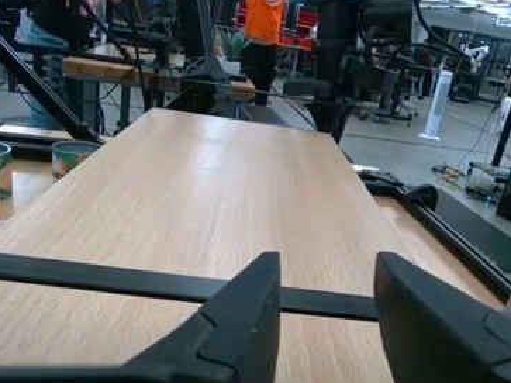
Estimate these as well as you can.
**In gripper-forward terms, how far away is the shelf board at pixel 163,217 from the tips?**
Estimated 13 cm.

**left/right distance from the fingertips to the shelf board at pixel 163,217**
Should be 8 cm left.

